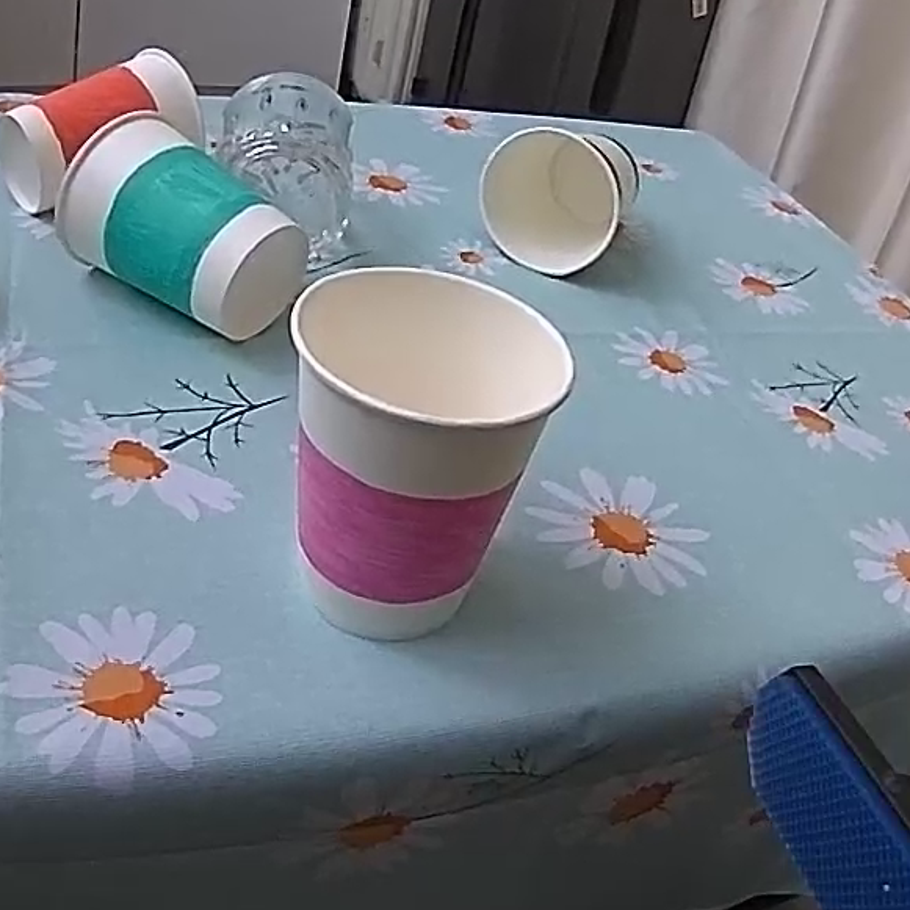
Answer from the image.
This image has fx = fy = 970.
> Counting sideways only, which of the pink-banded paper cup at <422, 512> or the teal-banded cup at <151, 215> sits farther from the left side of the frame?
The pink-banded paper cup
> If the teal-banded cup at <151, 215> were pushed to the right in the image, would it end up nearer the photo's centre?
Yes
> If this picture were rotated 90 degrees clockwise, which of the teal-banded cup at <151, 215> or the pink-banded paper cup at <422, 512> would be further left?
The pink-banded paper cup
